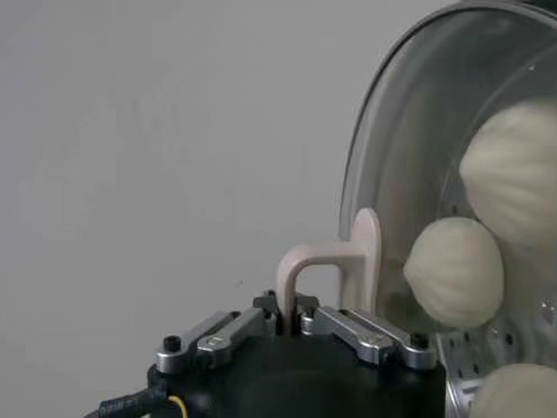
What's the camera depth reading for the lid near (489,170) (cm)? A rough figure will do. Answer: 18
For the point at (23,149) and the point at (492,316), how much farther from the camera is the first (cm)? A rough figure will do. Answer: 21
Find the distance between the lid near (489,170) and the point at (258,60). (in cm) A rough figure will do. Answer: 35
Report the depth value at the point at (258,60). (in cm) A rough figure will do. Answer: 46
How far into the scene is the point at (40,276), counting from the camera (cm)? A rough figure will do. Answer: 48
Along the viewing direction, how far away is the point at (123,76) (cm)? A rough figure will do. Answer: 46
